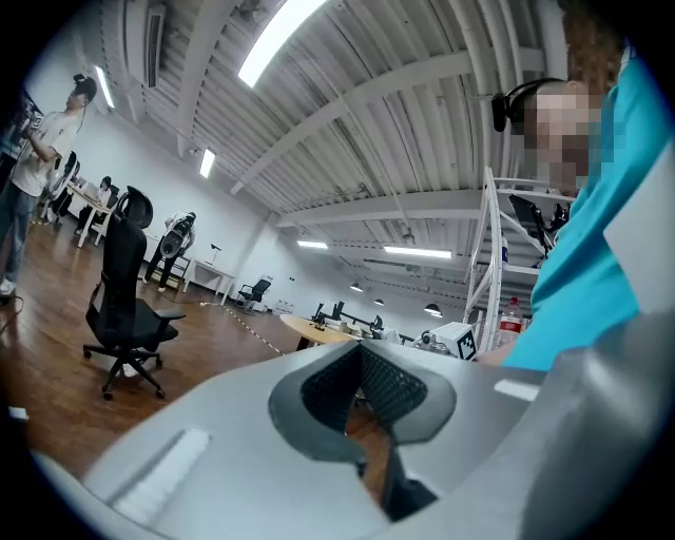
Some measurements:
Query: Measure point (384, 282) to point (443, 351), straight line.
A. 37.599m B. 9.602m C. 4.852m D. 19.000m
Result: C
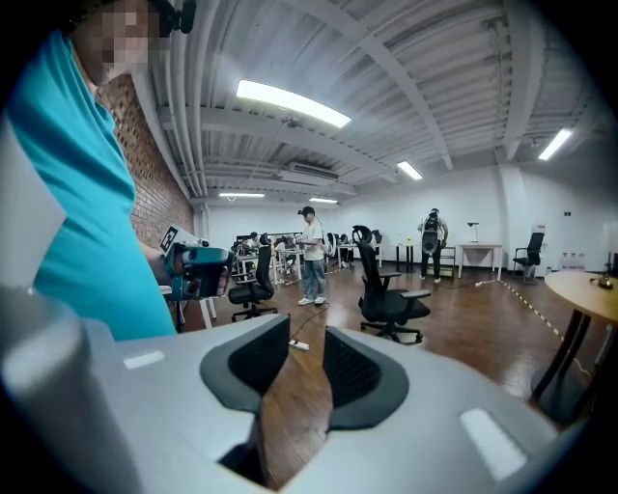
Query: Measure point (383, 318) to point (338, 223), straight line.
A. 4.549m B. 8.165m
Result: A
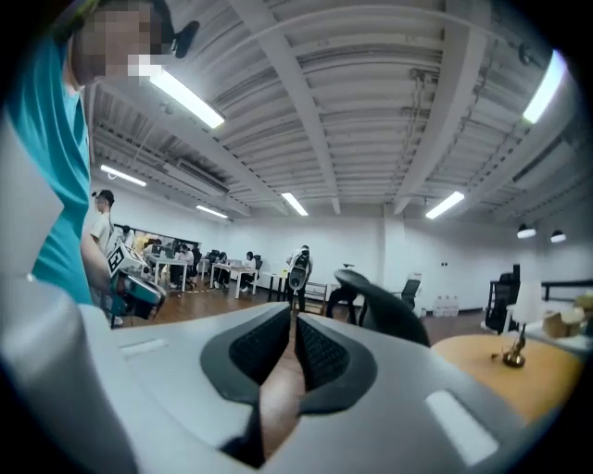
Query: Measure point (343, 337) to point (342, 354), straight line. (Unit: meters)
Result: 0.009m
